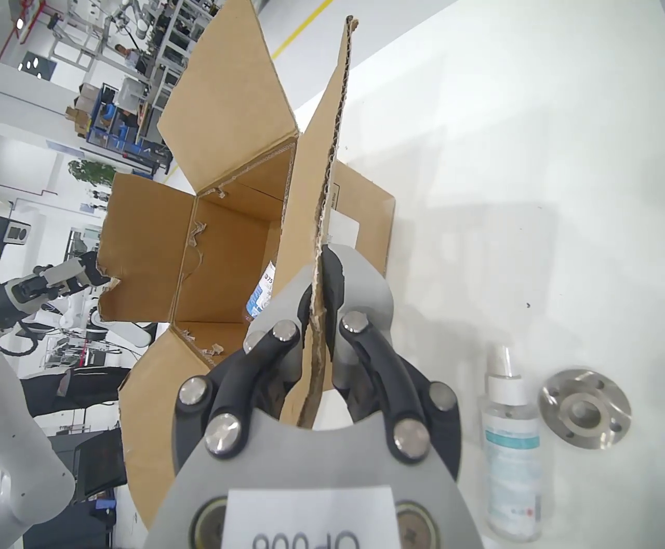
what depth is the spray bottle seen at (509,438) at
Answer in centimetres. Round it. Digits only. 17
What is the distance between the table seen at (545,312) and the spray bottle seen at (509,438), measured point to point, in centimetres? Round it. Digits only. 10
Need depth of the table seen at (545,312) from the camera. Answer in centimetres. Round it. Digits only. 19
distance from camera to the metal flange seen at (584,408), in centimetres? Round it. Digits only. 15
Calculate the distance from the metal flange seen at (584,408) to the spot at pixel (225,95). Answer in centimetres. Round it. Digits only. 40
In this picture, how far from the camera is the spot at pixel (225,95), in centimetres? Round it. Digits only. 25
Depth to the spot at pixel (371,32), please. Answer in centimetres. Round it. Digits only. 130
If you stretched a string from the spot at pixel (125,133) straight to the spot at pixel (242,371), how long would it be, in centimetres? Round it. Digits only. 617
